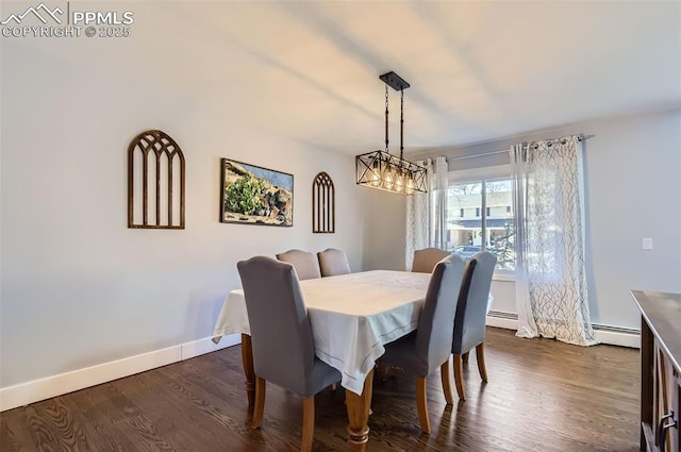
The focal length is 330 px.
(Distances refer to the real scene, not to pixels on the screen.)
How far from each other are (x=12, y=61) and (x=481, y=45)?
3033 millimetres

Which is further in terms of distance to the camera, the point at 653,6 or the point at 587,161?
the point at 587,161

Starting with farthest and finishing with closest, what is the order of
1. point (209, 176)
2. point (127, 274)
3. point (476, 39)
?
point (209, 176)
point (127, 274)
point (476, 39)

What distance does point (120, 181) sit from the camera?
2.61 meters

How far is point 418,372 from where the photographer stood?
187cm

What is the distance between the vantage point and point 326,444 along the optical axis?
176cm

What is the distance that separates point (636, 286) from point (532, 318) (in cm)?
101

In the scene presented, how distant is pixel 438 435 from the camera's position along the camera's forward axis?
6.02 ft

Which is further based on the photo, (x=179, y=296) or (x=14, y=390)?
(x=179, y=296)

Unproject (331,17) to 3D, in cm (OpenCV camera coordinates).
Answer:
(-5, -117, 184)

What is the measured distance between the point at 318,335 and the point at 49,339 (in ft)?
6.52

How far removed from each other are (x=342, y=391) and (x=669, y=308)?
1918 mm

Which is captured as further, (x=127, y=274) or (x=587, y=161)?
(x=587, y=161)

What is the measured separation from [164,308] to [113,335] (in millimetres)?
411

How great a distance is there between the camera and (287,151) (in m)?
4.06

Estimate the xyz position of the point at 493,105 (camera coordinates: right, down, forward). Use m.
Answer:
(1.43, -1.13, 3.09)

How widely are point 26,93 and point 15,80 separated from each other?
8 cm

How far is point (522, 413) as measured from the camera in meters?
2.06

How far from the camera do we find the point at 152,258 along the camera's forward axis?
2.81 metres

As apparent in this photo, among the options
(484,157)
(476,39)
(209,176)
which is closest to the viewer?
(476,39)

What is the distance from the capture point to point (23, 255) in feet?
7.10

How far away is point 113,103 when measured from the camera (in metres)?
2.59

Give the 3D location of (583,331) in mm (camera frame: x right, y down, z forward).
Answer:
(2525, 1094, 3416)
